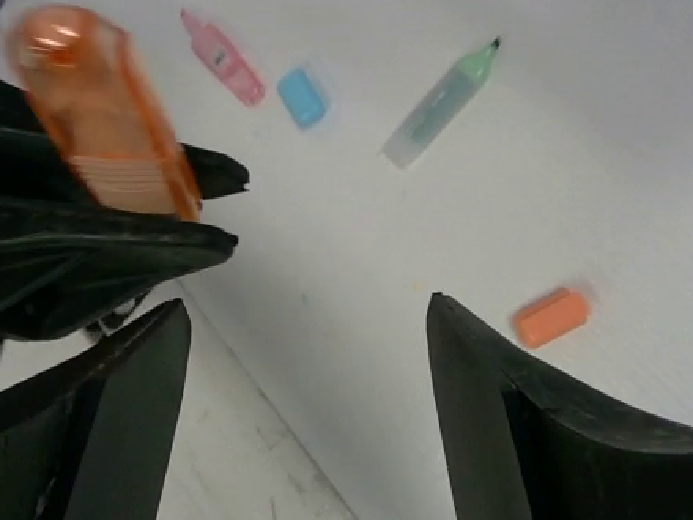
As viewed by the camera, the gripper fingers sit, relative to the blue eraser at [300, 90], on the right.
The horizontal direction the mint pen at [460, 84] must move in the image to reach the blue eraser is left.
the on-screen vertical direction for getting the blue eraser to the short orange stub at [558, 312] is down
